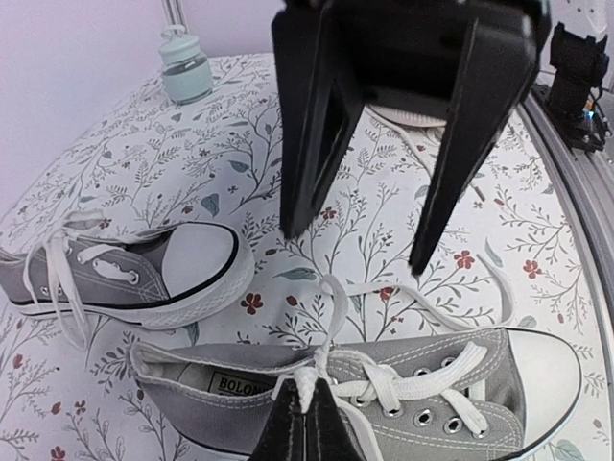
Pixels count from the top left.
camera distance: the spot at pixel [500, 375] less than the cloth @ [125, 154]?
(A) No
(B) Yes
(B) Yes
Estimate the camera's range to the spot at pixel [298, 411].
(A) 13 centimetres
(B) 8 centimetres
(B) 8 centimetres
The spot at pixel [91, 338] is further than the label @ [240, 384] by how much?
(A) 3 centimetres
(B) 5 centimetres
(C) 8 centimetres
(C) 8 centimetres
